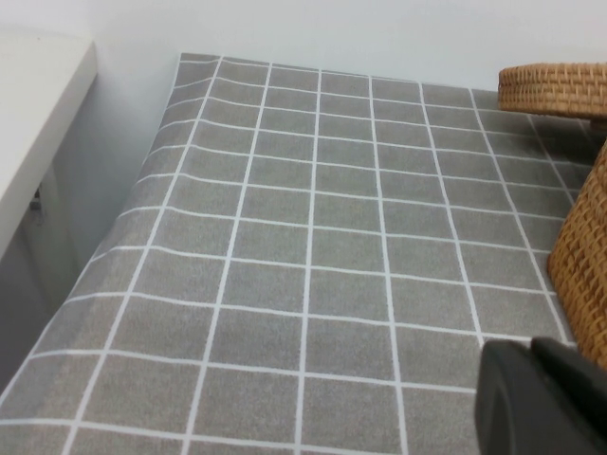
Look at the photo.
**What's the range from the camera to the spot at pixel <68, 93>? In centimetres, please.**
55.7

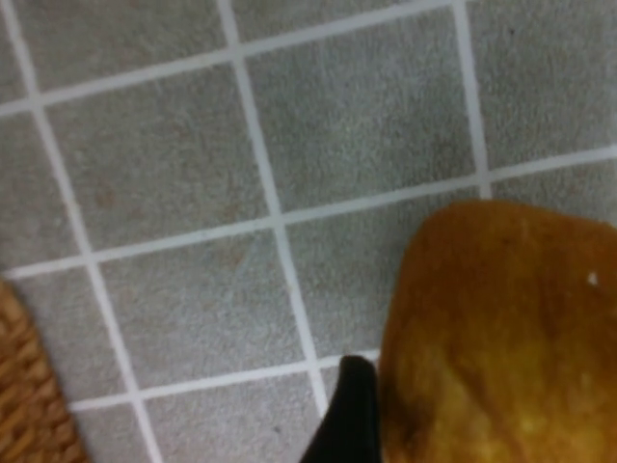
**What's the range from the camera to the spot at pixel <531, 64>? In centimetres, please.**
15.6

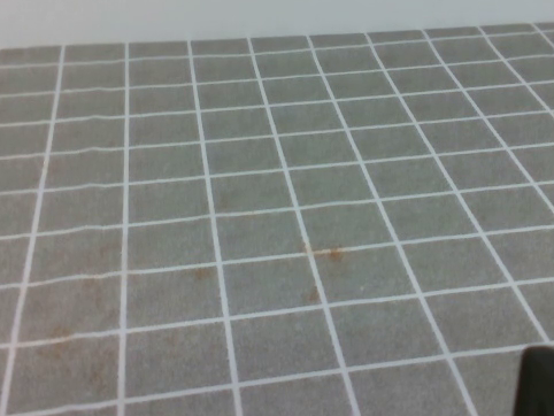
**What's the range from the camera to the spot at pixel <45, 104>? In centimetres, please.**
48.3

